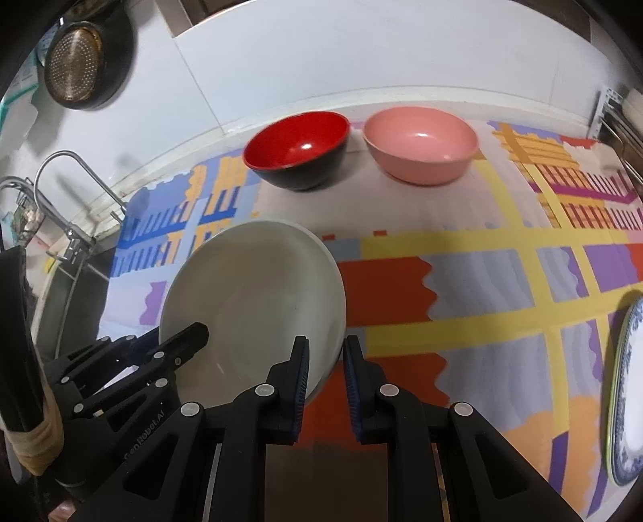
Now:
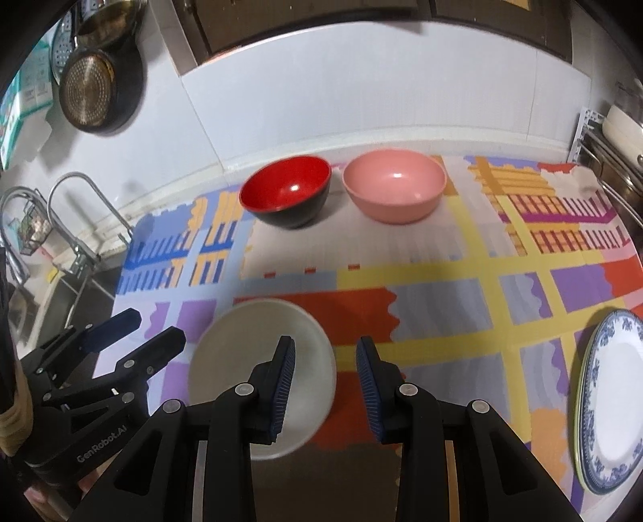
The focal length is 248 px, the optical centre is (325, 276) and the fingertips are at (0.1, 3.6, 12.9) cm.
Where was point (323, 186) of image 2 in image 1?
[341, 142]
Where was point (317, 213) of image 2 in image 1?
[333, 173]
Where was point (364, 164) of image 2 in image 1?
[385, 120]
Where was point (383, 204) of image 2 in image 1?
[411, 161]
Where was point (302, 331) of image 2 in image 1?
[323, 309]
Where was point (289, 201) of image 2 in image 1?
[301, 159]
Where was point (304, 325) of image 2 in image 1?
[326, 300]
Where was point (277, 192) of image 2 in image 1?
[287, 151]
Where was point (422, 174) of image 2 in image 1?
[451, 133]
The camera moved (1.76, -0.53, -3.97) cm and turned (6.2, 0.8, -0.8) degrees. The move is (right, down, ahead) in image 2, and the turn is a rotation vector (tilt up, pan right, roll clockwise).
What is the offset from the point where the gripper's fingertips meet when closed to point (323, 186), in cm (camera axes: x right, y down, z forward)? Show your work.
Match in image 1: (341, 142)
Lens distortion: too large to triangulate
Depth ≈ 26.0 cm
Right of the camera ≈ -0.2 cm
Down from the camera ≈ -9.9 cm
Offset = (right, down, depth) - fingertips = (-0.2, -9.9, 26.0) - (0.1, 3.6, 12.9) = (-0.3, -13.5, 13.1) cm
Between the fingers? no
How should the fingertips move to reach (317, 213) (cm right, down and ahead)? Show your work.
Match in image 1: (333, 173)
Lens distortion: too large to triangulate
Depth ≈ 29.9 cm
Right of the camera ≈ -1.0 cm
Down from the camera ≈ -7.8 cm
Offset = (right, down, depth) - fingertips = (-1.0, -7.8, 29.9) - (0.1, 3.6, 12.9) = (-1.1, -11.4, 17.0) cm
Between the fingers? no
